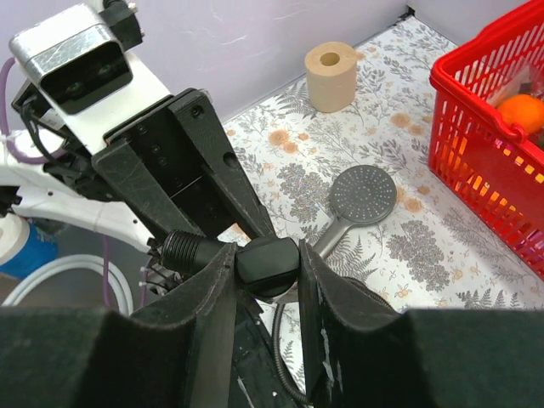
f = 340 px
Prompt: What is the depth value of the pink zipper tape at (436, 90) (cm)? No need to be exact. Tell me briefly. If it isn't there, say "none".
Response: none

